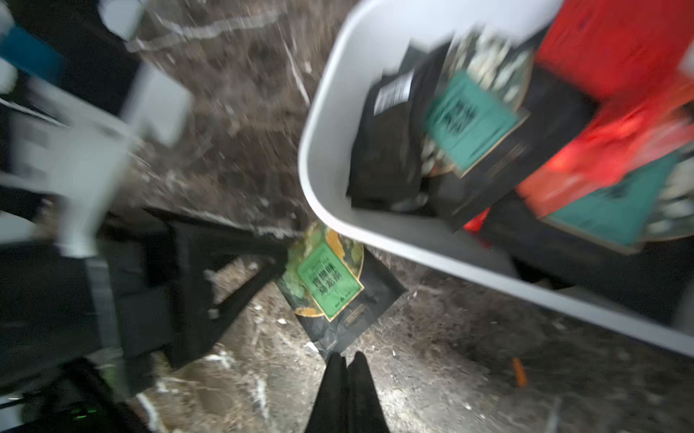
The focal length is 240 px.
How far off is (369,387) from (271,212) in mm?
183

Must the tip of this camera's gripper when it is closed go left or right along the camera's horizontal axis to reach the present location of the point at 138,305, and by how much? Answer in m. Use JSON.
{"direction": "left", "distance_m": 0.088}

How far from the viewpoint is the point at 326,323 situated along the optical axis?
0.19 m

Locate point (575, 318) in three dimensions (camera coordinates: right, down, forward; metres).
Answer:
(0.141, 0.054, 0.146)

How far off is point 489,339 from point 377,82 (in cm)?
18.8

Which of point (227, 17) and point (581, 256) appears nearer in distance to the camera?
point (581, 256)

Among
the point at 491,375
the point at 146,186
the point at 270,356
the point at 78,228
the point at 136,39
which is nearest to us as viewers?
the point at 78,228

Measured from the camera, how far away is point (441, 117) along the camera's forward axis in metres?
0.15

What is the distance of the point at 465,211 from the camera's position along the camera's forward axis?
0.13 m

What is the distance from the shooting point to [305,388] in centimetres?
18.7

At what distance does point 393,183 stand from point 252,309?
15.7 centimetres

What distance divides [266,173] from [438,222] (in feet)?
0.55

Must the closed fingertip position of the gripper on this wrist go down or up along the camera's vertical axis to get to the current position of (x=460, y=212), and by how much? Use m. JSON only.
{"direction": "up", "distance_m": 0.055}

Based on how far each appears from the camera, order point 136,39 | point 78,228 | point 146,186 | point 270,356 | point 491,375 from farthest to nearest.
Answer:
point 136,39, point 146,186, point 270,356, point 491,375, point 78,228

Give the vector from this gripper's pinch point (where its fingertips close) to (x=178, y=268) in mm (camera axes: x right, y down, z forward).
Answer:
(-79, -30, 21)

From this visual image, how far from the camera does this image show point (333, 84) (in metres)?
0.16

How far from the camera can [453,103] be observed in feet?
0.47

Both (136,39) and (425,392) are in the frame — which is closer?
(425,392)

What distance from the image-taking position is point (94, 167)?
0.10m

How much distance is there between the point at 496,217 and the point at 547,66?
7.2 cm

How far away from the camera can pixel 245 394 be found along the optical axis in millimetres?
200

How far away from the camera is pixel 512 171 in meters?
0.12

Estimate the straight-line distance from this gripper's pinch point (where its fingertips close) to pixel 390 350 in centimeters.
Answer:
9.2

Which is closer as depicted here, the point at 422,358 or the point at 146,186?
the point at 422,358

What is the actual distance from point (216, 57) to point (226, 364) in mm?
323

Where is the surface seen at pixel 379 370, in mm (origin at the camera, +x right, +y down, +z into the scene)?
(26, 98, 173)

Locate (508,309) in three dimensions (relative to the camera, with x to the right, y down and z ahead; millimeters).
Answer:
(107, 53, 158)
